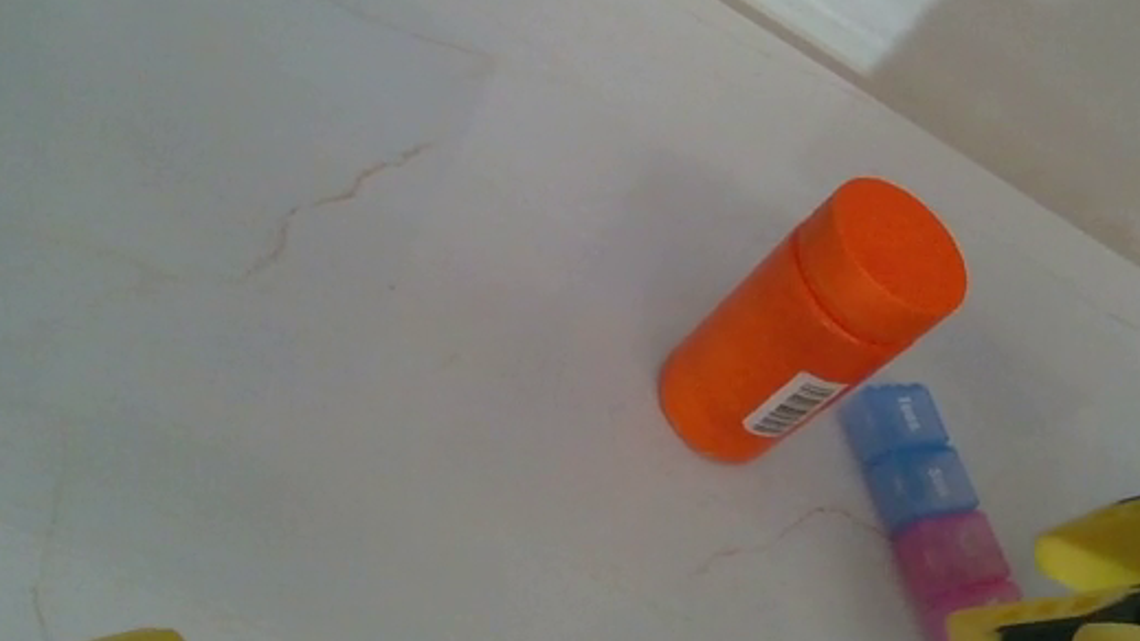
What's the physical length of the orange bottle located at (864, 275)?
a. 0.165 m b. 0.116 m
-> b
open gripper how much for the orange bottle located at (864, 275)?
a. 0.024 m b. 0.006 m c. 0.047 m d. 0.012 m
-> c
